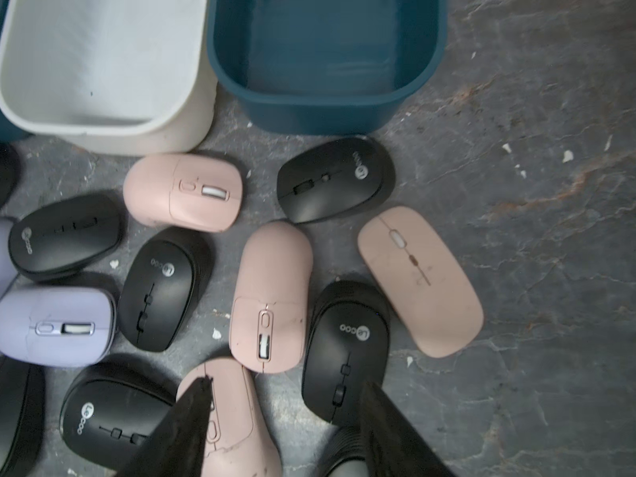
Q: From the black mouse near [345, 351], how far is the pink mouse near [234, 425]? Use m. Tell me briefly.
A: They're about 0.091 m apart.
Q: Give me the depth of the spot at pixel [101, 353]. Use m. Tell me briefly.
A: The camera is 0.196 m from the spot at pixel [101, 353].
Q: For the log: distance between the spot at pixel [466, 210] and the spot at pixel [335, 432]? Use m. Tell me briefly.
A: roughly 0.200 m
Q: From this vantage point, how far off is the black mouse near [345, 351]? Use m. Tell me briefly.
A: Depth: 0.192 m.
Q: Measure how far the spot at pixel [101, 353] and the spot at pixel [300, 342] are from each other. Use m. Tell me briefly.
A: Looks like 0.161 m.
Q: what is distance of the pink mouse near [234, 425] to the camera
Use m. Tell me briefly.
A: About 0.181 m.
